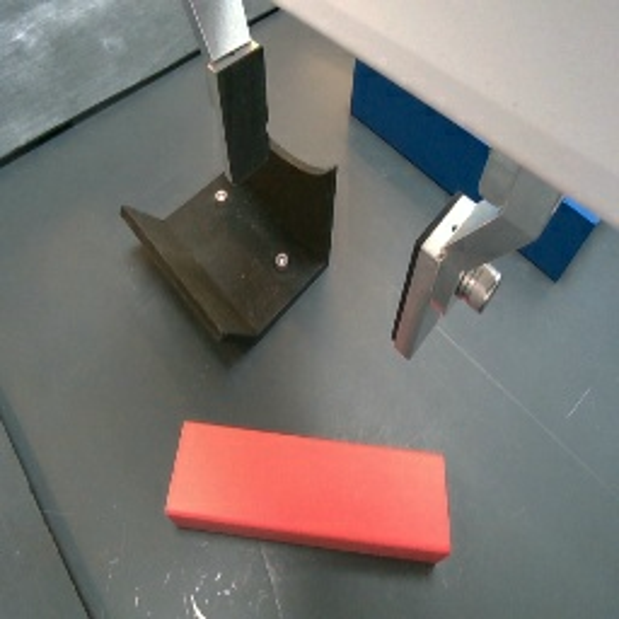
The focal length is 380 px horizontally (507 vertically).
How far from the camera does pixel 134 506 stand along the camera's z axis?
22.4 centimetres

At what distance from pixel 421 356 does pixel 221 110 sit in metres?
0.194

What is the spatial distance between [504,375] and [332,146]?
0.220 meters

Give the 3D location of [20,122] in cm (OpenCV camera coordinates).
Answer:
(-26.6, -13.3, 35.3)

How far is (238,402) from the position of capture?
0.253 metres

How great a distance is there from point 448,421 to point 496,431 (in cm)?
3.2

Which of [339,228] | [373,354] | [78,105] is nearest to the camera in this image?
[373,354]

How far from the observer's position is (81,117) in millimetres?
383

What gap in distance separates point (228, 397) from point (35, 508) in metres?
0.118

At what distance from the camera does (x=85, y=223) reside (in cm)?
32.2

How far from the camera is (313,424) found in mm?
248

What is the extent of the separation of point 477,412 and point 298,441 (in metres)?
0.125

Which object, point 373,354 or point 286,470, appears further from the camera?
point 373,354

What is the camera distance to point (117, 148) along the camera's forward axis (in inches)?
14.35

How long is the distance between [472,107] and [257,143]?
9.8cm

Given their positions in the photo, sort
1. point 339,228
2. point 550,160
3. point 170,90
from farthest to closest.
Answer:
point 170,90 > point 339,228 > point 550,160

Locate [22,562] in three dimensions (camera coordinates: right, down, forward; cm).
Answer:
(-14.4, 9.8, 19.2)

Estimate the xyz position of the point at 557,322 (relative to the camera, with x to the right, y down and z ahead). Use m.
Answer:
(0.194, 0.008, 0.285)

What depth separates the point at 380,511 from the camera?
0.200 m

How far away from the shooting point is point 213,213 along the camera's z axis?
31.9 cm

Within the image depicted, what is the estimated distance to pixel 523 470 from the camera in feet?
0.774

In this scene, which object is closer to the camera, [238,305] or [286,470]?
[286,470]

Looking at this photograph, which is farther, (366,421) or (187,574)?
(366,421)
